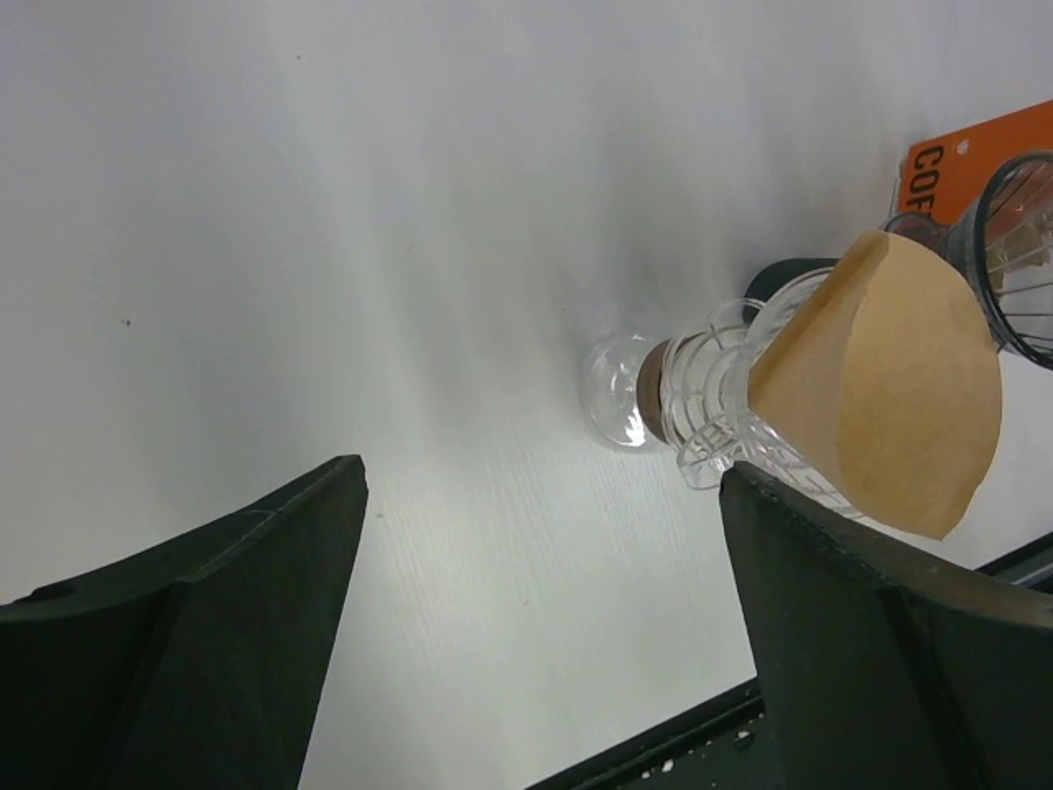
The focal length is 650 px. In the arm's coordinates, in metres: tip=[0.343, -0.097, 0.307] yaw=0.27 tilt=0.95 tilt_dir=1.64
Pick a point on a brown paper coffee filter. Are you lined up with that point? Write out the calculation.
Brown paper coffee filter: at (879, 382)
Spot straight below the gripper: (425, 447)
Offset right in the picture ~ 0.139 m
Offset up in the picture ~ 0.028 m
Picture right, in the arm's axes = (cos(yaw), sin(yaw)) = (cos(0.27), sin(0.27)) = (0.964, 0.267)
Picture up, in the arm's axes = (-sin(yaw), cos(yaw)) = (-0.267, 0.964)
Move = offset right * picture right + offset up * picture up = 0.139 * (0.964, 0.267) + 0.028 * (-0.267, 0.964) = (0.127, 0.064) m
New position = tip + move = (0.343, -0.097) + (0.127, 0.064) = (0.470, -0.033) m
Length of the move = sqrt(0.127**2 + 0.064**2) = 0.142 m
Lined up (within 0.02 m)? 0.142 >= 0.02, so no
